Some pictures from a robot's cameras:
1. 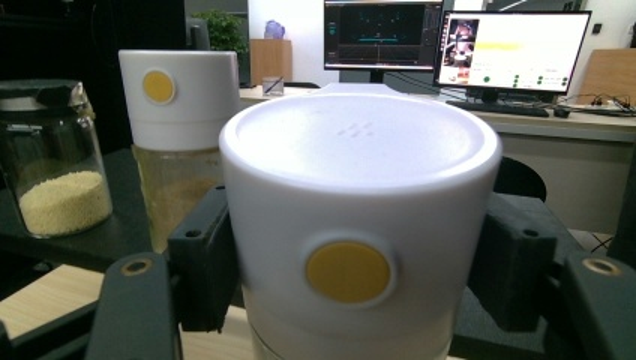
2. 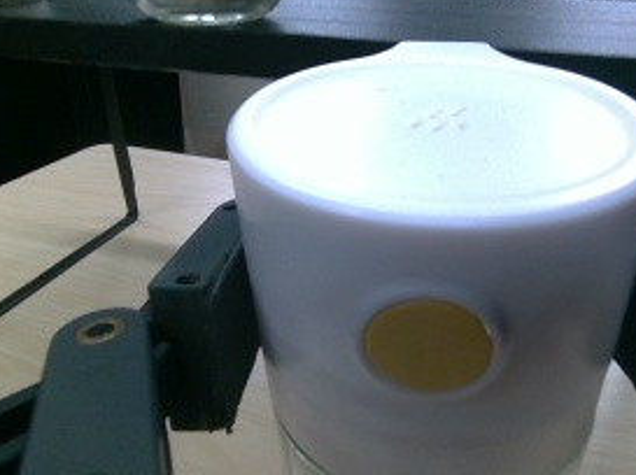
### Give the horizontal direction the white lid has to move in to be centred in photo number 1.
right

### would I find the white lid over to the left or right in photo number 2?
right

